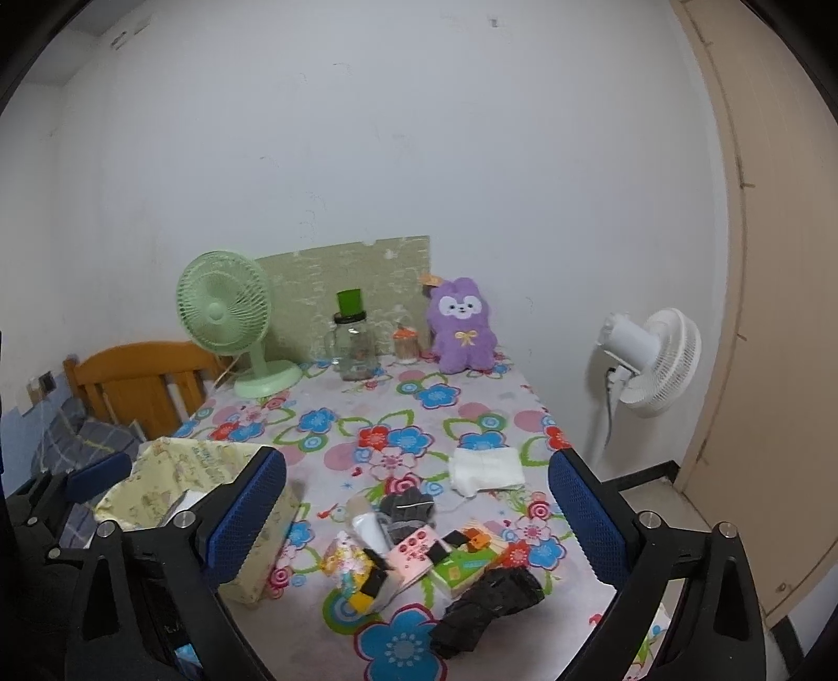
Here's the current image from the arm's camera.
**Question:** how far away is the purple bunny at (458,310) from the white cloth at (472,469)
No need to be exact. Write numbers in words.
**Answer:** Three hundred ninety-seven millimetres.

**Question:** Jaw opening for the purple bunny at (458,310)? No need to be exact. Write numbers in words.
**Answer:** One hundred nineteen millimetres.

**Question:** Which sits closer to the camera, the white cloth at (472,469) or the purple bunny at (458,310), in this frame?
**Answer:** The white cloth.

